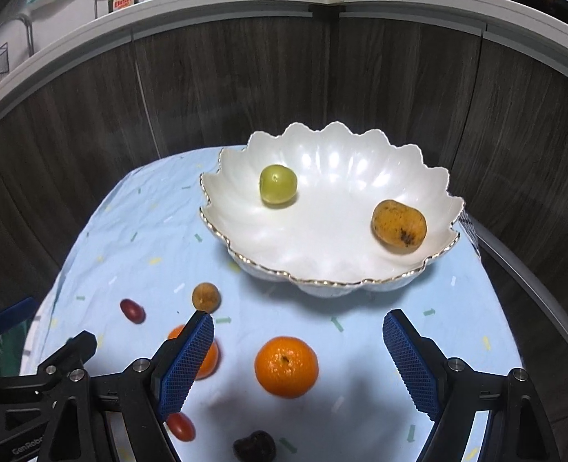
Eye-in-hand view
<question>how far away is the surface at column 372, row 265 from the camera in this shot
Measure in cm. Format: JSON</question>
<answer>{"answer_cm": 24.1}</answer>
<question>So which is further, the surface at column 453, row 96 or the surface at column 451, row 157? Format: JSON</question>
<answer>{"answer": "surface at column 451, row 157"}</answer>
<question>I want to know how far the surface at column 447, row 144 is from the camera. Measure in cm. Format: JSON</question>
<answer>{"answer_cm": 35.6}</answer>
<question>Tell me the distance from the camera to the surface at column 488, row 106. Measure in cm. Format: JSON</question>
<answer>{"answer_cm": 25.0}</answer>
